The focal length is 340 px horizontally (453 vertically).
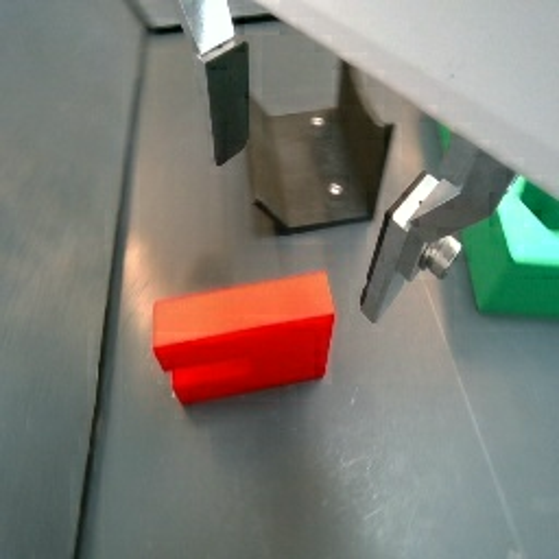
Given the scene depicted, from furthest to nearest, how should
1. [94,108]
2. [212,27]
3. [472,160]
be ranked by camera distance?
[94,108], [212,27], [472,160]

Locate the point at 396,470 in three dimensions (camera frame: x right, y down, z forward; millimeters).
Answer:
(77, 88, 211)

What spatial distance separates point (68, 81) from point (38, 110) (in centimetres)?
5.0

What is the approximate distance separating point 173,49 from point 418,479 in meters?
0.449

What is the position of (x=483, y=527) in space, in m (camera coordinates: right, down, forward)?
(0.122, 0.107, 0.196)

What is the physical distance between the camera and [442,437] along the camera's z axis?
0.219 m

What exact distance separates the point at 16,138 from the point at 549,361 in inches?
16.22

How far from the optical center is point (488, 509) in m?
0.200

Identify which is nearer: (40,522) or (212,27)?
(212,27)

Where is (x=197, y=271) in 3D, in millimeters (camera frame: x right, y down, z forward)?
(-62, -6, 283)

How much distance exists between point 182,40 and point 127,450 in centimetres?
39.4

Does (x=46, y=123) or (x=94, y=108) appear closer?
(x=46, y=123)

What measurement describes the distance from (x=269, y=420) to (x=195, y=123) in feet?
0.843

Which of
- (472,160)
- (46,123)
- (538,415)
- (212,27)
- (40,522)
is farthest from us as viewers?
(46,123)

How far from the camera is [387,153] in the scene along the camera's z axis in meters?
0.258

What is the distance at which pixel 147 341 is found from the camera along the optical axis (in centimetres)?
25.6

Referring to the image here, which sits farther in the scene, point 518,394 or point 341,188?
point 341,188

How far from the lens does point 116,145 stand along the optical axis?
331mm

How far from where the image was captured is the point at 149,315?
0.872 feet

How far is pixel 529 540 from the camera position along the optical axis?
19.3 cm

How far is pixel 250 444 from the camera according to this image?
0.726 feet

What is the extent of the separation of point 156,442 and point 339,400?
4.86 inches

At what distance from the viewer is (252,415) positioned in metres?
0.229
